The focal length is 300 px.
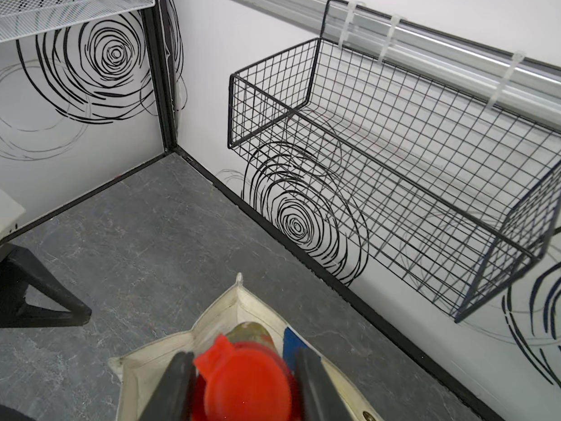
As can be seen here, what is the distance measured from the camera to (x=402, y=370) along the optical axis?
0.54 metres

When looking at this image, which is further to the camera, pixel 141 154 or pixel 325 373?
pixel 141 154

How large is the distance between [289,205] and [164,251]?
27.2 cm

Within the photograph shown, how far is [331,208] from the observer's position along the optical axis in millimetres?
579

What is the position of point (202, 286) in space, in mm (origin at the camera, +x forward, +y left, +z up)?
(564, 150, -132)

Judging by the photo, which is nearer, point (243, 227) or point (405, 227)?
point (405, 227)

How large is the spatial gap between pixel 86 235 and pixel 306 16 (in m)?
0.56

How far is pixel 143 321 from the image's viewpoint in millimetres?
508

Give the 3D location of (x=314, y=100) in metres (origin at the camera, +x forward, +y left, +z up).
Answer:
(0.430, -0.046, 0.145)

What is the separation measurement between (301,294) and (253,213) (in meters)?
0.22

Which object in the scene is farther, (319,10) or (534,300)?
(534,300)

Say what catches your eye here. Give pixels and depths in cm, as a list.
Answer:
- red-capped bottle [242, 397]: 7.4 cm

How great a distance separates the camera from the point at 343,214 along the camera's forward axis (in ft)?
1.85

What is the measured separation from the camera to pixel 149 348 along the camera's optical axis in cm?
26.7

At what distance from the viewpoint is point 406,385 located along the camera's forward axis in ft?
1.71

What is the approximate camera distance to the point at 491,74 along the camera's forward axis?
11.41 inches

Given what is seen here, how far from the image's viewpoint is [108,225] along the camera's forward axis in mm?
612

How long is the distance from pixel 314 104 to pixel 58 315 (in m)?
0.38
